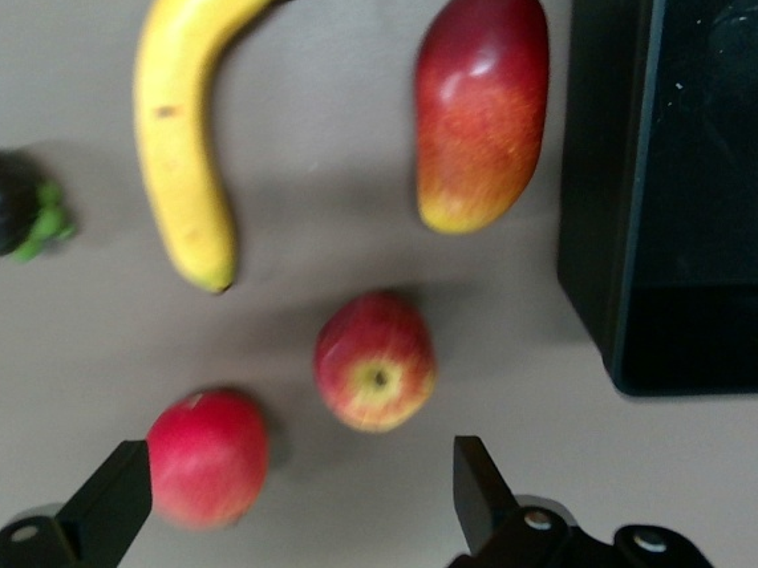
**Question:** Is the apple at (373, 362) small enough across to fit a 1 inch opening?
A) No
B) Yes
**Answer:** A

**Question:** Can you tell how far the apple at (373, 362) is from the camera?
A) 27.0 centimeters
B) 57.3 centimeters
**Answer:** A

